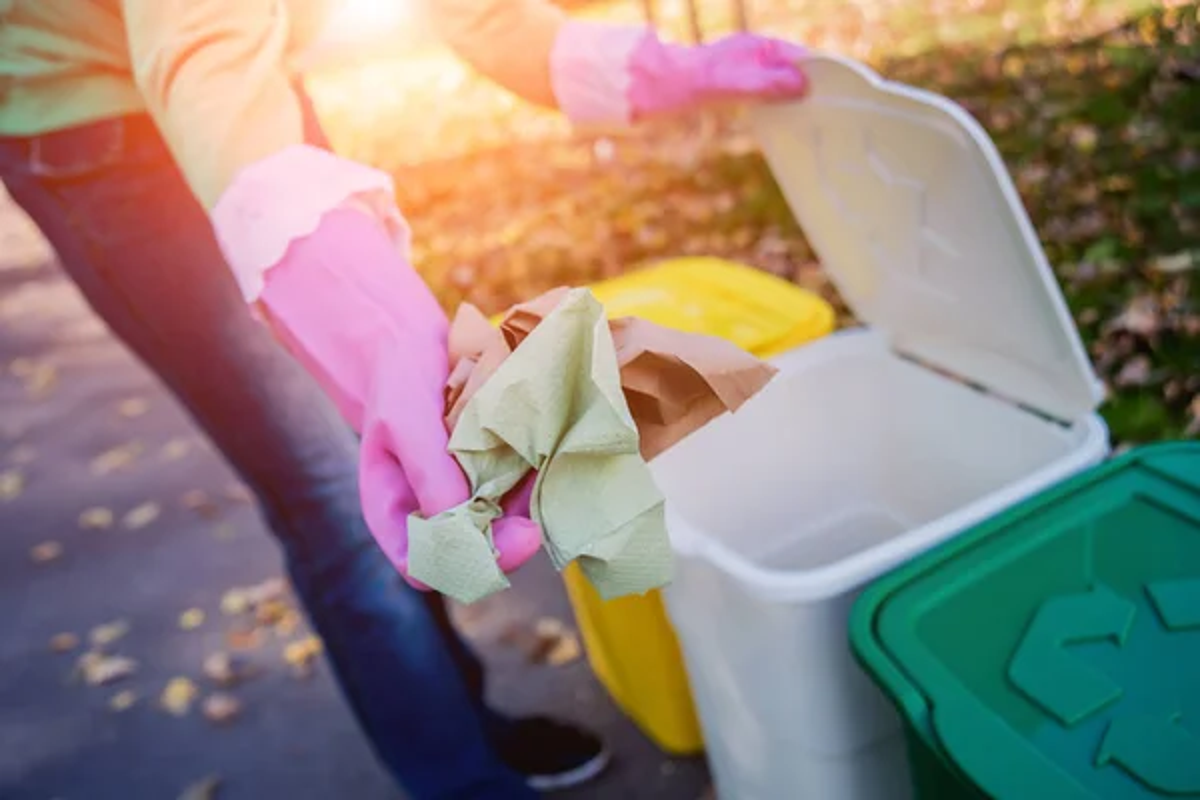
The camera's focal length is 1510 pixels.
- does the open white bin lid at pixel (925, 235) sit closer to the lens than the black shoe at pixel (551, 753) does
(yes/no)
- Yes.
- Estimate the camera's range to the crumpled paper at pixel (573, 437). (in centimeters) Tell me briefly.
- 80.7 centimeters.
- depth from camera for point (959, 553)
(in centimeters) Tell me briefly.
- It's 105.5 centimeters away.
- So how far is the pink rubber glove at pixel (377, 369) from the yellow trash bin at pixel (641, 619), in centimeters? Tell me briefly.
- About 58.1 centimeters.
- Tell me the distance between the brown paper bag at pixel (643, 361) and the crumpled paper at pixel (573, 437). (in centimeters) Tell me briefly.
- roughly 7.7 centimeters
